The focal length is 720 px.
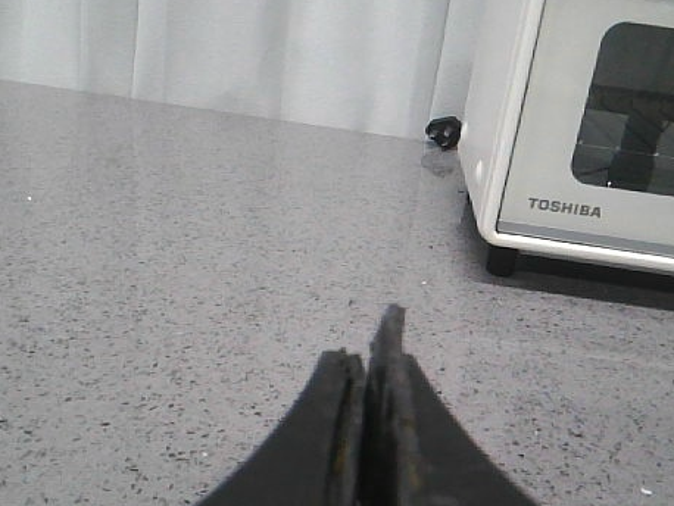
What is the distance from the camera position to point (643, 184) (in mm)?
389

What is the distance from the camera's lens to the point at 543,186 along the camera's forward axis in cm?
39.6

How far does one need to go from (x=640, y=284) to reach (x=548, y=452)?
202 mm

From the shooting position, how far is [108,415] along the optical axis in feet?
0.885

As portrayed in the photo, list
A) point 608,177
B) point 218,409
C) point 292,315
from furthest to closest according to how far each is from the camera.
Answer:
1. point 608,177
2. point 292,315
3. point 218,409

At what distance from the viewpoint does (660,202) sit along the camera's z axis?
1.285ft

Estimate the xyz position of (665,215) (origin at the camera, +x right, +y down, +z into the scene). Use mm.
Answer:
(183, -21, 394)

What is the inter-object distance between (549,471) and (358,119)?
553mm

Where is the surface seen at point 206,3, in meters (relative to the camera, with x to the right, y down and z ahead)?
(-0.130, -0.250, 0.729)

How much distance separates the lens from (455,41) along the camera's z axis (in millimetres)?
725

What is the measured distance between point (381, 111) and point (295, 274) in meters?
0.399

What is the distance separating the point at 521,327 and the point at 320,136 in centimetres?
40.6

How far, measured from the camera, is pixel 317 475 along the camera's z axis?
3.14 inches

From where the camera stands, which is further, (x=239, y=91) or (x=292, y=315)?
(x=239, y=91)

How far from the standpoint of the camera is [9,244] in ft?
1.312

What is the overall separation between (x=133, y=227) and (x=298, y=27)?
36.8 centimetres

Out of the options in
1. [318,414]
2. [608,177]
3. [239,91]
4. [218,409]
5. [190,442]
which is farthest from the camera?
[239,91]

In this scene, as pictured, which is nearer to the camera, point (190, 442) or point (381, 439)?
point (381, 439)

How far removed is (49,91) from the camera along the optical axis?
76.0 cm

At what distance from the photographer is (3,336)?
0.314m

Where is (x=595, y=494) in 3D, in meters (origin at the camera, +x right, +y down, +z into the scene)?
(0.092, 0.086, 0.256)

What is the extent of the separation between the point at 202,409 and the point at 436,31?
548 millimetres
